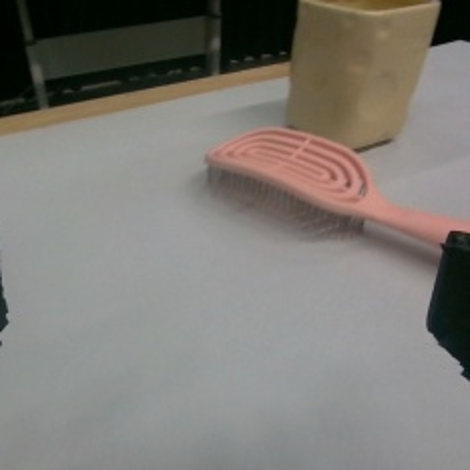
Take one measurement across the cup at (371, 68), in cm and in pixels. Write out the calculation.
Actual size ≈ 9.9 cm
Edges: (291, 59), (418, 74)
Size in the image = √((418 - 291)² + (74 - 59)²) = 128 px
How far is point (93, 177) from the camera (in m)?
0.35
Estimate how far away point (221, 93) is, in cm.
48.7
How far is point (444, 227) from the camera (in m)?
0.24
